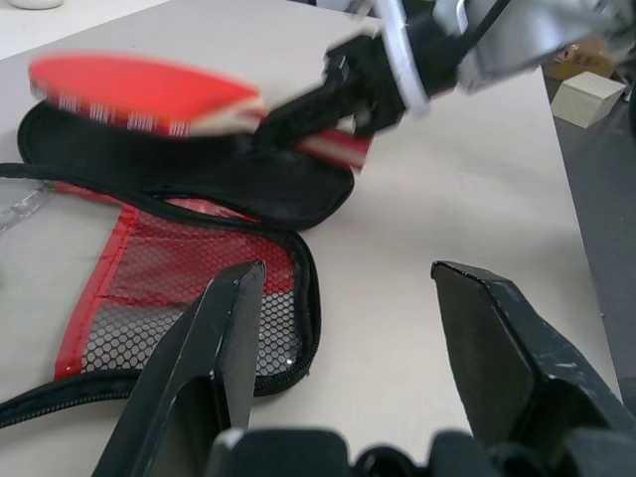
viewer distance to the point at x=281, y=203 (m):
0.263
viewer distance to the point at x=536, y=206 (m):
0.324
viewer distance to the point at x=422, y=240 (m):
0.275
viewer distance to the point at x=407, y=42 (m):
0.222
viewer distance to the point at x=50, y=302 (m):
0.194
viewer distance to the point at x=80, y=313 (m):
0.182
